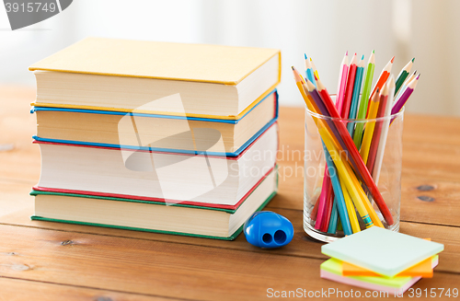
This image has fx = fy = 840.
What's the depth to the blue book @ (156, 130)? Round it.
81 cm
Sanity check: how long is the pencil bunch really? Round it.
16 cm
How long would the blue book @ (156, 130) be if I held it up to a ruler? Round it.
22 cm
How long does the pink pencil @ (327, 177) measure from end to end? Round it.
17 cm
